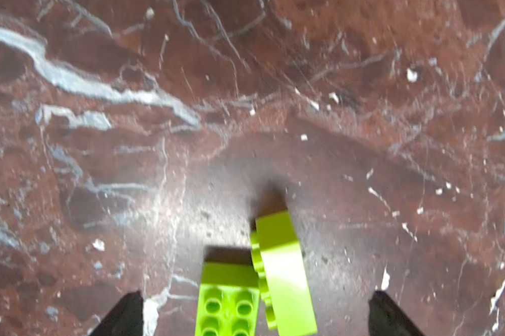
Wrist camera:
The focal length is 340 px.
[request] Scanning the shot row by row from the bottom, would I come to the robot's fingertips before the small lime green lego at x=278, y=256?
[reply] Yes
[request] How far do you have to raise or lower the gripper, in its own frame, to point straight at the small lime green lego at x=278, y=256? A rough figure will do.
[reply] 4 cm down
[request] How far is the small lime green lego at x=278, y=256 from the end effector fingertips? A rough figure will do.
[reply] Approx. 7 cm
